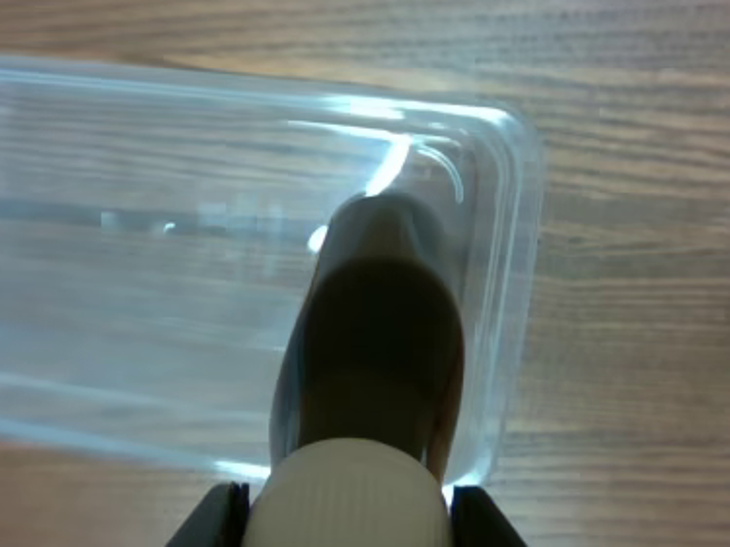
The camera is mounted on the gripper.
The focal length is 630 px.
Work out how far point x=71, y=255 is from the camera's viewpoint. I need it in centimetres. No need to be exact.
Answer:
32
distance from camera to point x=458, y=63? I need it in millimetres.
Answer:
281
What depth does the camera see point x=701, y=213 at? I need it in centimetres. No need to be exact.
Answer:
28
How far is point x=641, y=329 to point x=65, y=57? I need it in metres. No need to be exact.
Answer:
0.30
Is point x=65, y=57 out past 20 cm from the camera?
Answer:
Yes.
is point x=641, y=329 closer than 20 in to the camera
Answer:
Yes.
